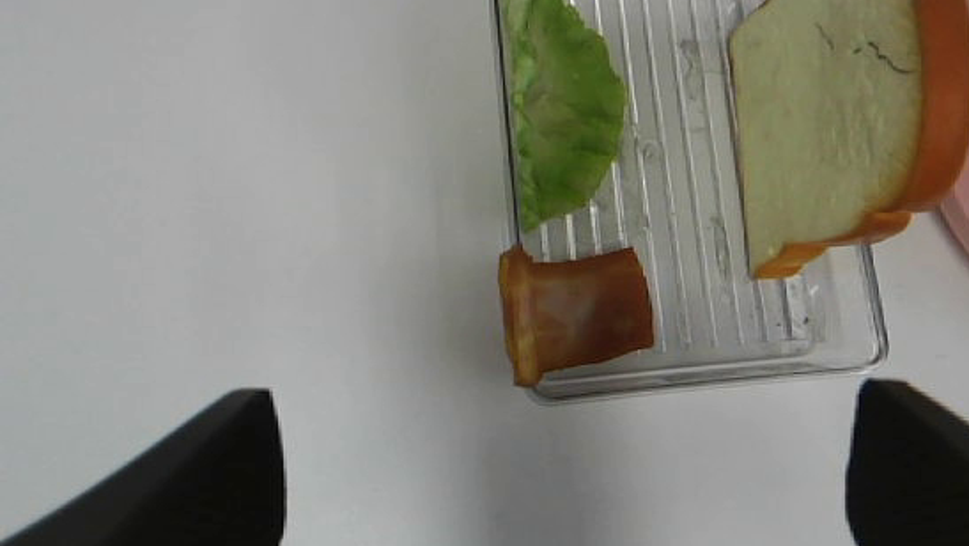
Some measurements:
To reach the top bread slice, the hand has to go right.
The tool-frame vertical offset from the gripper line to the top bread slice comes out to 0.7 inches up.
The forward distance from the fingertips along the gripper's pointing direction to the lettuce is 10.4 inches.
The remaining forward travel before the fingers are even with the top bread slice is 7.1 inches.
